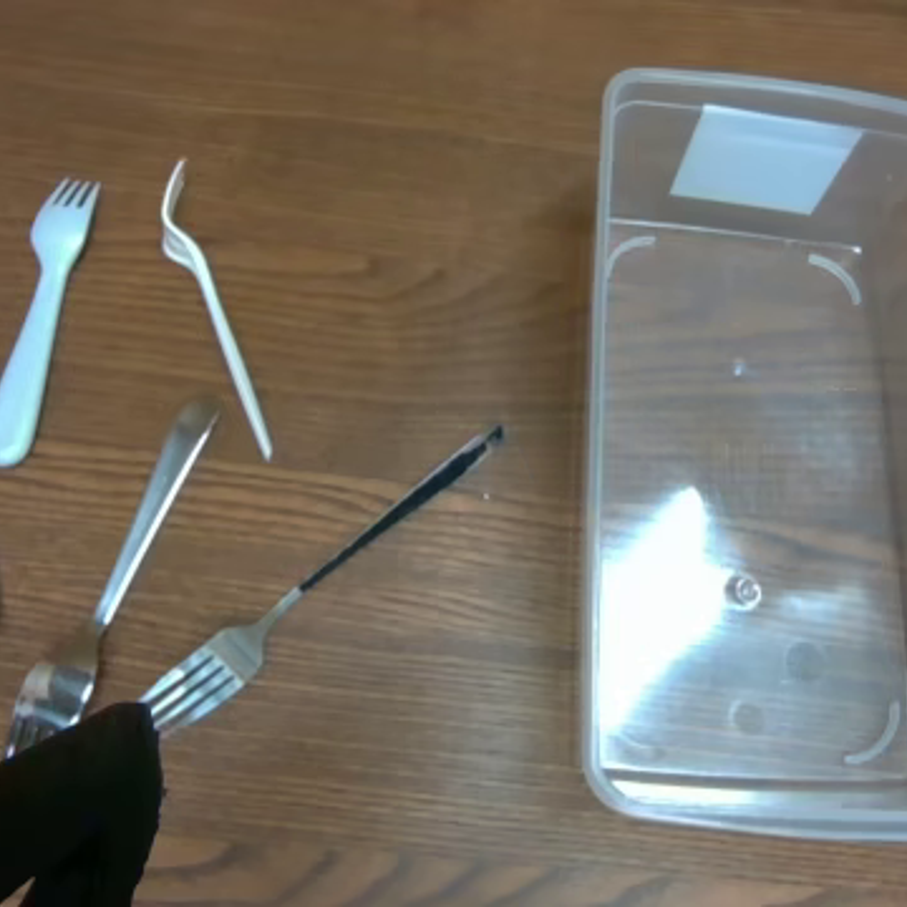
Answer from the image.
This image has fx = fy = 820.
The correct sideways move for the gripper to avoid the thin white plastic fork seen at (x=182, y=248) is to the right.
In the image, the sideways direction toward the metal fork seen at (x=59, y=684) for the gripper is left.
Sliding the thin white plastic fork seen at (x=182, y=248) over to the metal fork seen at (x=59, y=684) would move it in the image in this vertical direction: down.
